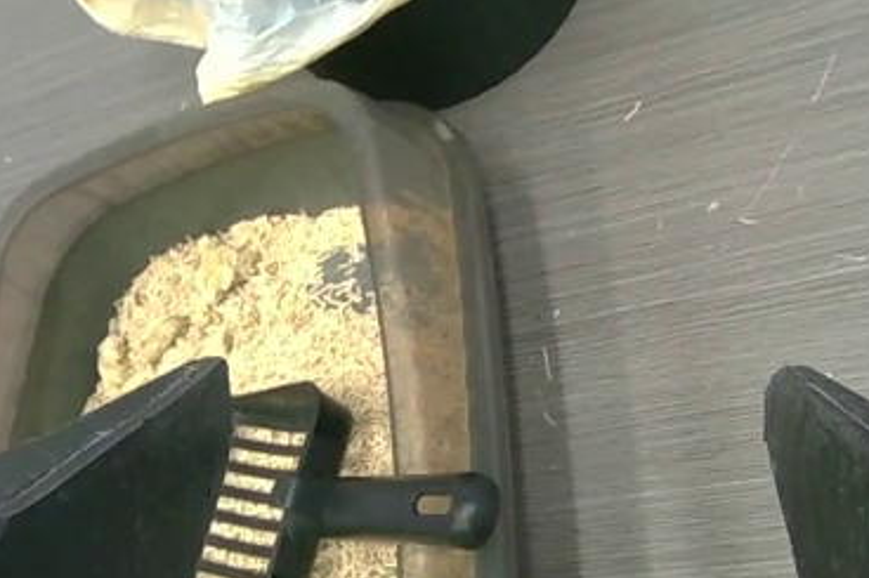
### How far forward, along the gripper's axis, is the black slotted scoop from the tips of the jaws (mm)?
82 millimeters more.

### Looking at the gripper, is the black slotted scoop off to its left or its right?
Going by the photo, left.

